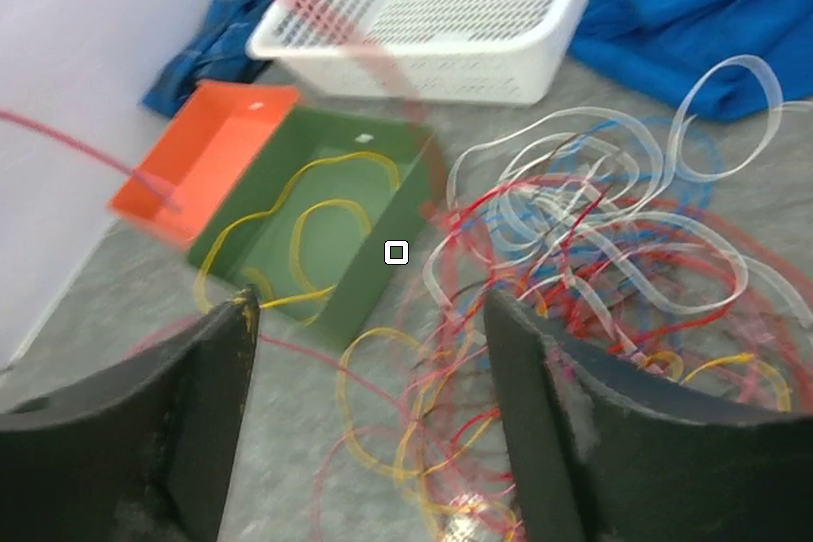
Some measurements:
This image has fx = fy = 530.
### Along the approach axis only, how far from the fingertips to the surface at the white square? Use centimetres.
19.6 centimetres

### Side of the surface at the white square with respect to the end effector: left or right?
right

